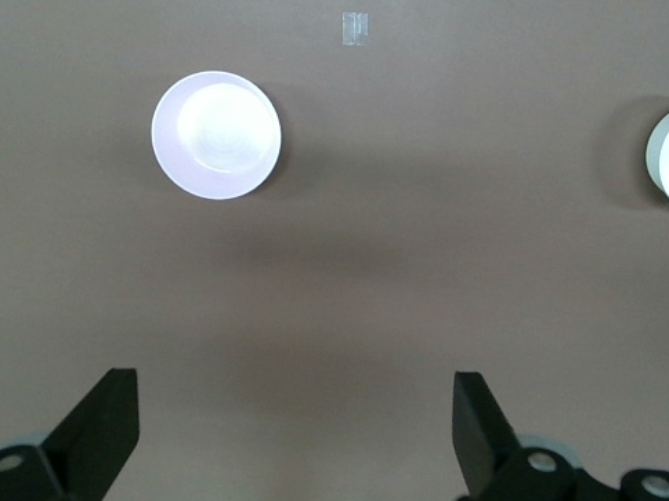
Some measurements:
1. i wonder if the white bowl at pixel x=214, y=122 is wider than 7.2 cm
True or false?
True.
2. I'd like the distance from the camera to the small silver tape square. Measure in cm.
51.1
3. Can you estimate how far the small silver tape square at pixel x=353, y=21 is from the white bowl at pixel x=214, y=122 (cm)?
16.8
